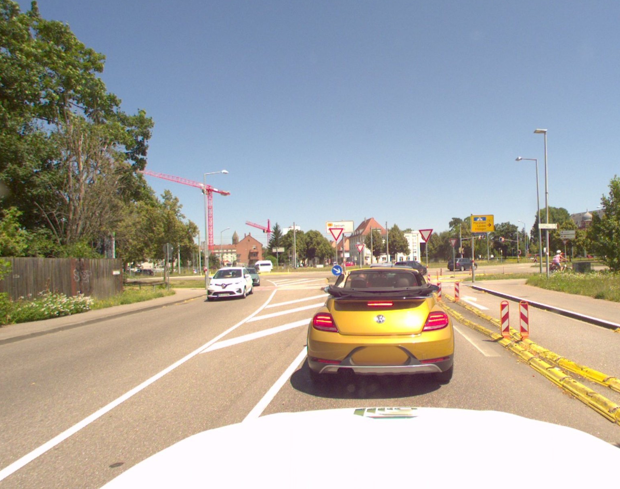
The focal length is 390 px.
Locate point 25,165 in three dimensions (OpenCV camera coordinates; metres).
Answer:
(-10.91, -3.05, 18.01)

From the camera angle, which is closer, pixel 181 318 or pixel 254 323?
pixel 254 323

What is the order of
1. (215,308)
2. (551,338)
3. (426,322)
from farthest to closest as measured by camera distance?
1. (215,308)
2. (551,338)
3. (426,322)

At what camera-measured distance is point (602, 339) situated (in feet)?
20.8

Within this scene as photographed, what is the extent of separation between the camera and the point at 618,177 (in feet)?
66.9

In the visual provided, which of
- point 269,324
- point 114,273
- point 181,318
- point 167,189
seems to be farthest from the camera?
point 167,189

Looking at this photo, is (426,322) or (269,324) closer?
(426,322)

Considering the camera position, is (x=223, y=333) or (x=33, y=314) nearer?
(x=223, y=333)

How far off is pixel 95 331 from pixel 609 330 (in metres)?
12.6

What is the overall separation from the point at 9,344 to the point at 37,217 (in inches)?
460

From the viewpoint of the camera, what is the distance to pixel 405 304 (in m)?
4.54

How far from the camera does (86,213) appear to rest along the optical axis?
1882 cm

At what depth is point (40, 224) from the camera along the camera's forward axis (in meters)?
22.8

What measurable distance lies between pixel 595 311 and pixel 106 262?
19.2 metres

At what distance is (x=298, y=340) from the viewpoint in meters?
7.85

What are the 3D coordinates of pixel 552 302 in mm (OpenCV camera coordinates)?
(7715, 1809, 11163)

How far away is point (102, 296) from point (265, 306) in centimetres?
813

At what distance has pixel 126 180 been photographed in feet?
84.0

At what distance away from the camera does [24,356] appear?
8.56m

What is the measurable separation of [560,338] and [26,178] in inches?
788

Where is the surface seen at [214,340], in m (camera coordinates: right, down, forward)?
(-1.87, 1.99, 8.58)

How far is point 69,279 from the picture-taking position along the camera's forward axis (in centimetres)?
1693

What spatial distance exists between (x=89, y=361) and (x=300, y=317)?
16.6 ft
